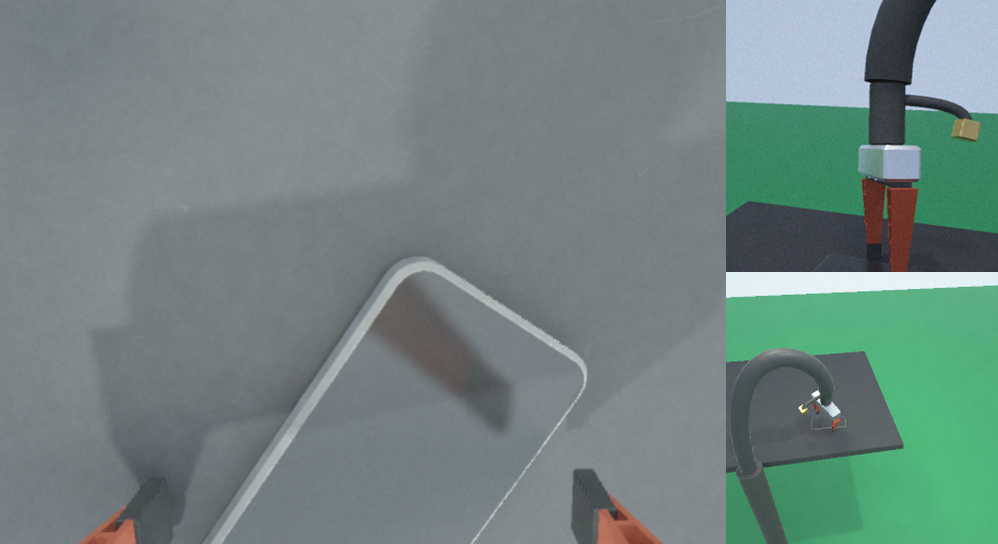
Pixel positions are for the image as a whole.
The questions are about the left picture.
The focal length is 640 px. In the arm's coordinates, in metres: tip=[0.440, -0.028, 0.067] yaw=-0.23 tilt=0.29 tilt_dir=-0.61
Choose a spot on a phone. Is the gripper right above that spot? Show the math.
Phone: at (382, 465)
Going straight down, the gripper lands at: (364, 483)
Error right in the picture ≈ 0.005 m
Error up in the picture ≈ 0.004 m
Picture right, in the arm's axes = (cos(yaw), sin(yaw)) = (cos(-0.23), sin(-0.23)) = (0.974, -0.228)
Picture up, in the arm's axes = (-sin(yaw), cos(yaw)) = (0.228, 0.974)
Move = error right × picture right + error up × picture up = 0.005 × (0.974, -0.228) + 0.004 × (0.228, 0.974) = (0.006, 0.003) m
Target = tip + move = (0.440, -0.028) + (0.006, 0.003) = (0.446, -0.025) m
Length of the move = √(0.006² + 0.003²) = 0.007 m
Lined up (within 0.02 m)? 0.007 < 0.02, so yes
